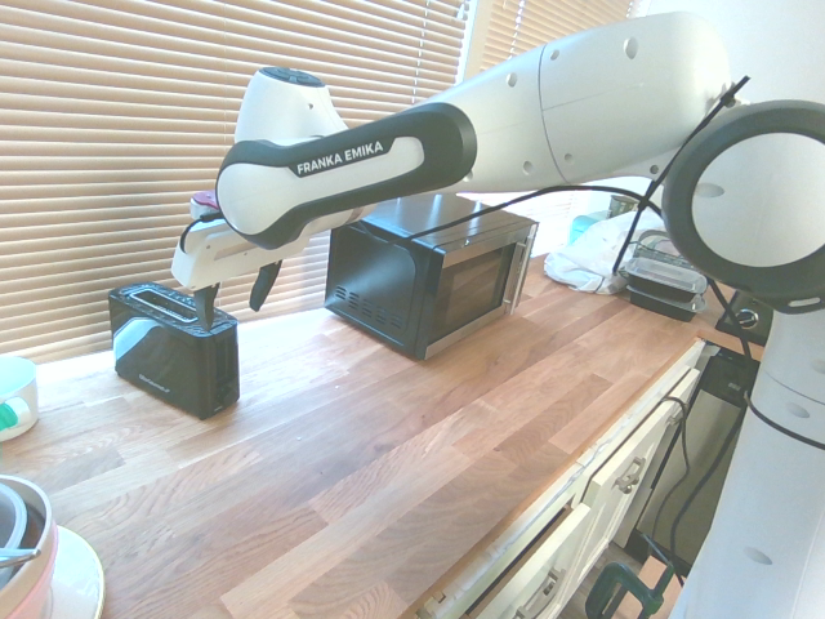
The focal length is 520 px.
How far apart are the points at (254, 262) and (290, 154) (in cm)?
26.6
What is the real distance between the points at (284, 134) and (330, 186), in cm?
15.5
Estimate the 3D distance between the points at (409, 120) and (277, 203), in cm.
13.8
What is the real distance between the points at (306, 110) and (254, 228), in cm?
14.7
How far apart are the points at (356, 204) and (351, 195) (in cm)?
0.9
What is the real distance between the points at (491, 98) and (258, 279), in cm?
46.9
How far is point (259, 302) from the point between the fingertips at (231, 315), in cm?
4.4
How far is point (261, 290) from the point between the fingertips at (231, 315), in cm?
5.4
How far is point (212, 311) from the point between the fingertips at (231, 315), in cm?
6.3
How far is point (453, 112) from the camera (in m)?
0.374
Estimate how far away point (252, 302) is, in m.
0.762
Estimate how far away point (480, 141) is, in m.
0.379
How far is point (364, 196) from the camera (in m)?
0.413
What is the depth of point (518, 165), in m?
0.387
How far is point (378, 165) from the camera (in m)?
0.398
